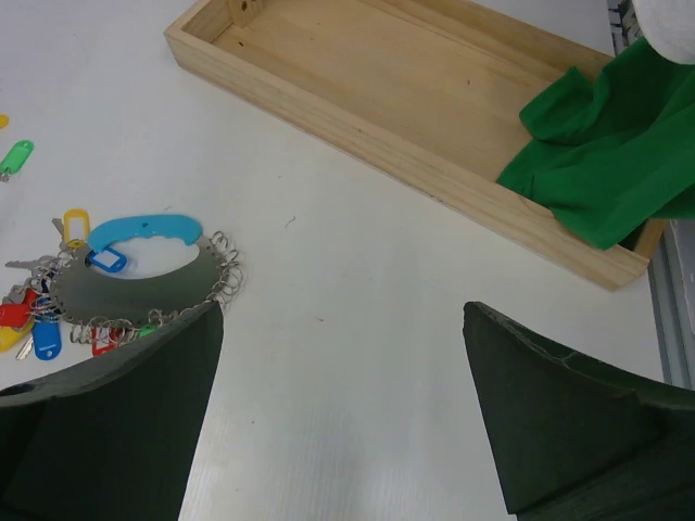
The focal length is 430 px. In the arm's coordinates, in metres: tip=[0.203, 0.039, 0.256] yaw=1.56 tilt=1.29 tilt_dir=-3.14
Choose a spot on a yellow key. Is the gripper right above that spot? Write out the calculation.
Yellow key: pixel (76, 219)
Where the gripper would land: (351, 390)
Error right in the image ≈ -0.295 m
Error up in the image ≈ 0.175 m
Image right, in the arm's axes = (cos(yaw), sin(yaw)) = (cos(1.56), sin(1.56)) = (0.011, 1.000)
Image up, in the arm's axes = (-sin(yaw), cos(yaw)) = (-1.000, 0.011)
Move = error right × image right + error up × image up = -0.295 × (0.011, 1.000) + 0.175 × (-1.000, 0.011) = (-0.178, -0.293) m
Target = tip + move = (0.203, 0.039) + (-0.178, -0.293) = (0.025, -0.254) m
Distance to move = √((-0.178)² + (-0.293)²) = 0.343 m
Lined up (within 0.02 m)? 0.343 ≥ 0.02, so no
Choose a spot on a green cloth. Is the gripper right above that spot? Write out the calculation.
Green cloth: pixel (606, 162)
Where the gripper would land: (351, 390)
Error right in the image ≈ 0.223 m
Error up in the image ≈ 0.179 m
Image right, in the arm's axes = (cos(yaw), sin(yaw)) = (cos(1.56), sin(1.56)) = (0.011, 1.000)
Image up, in the arm's axes = (-sin(yaw), cos(yaw)) = (-1.000, 0.011)
Move = error right × image right + error up × image up = 0.223 × (0.011, 1.000) + 0.179 × (-1.000, 0.011) = (-0.177, 0.225) m
Target = tip + move = (0.203, 0.039) + (-0.177, 0.225) = (0.026, 0.264) m
Distance to move = √((-0.177)² + 0.225²) = 0.286 m
Lined up (within 0.02 m)? 0.286 ≥ 0.02, so no
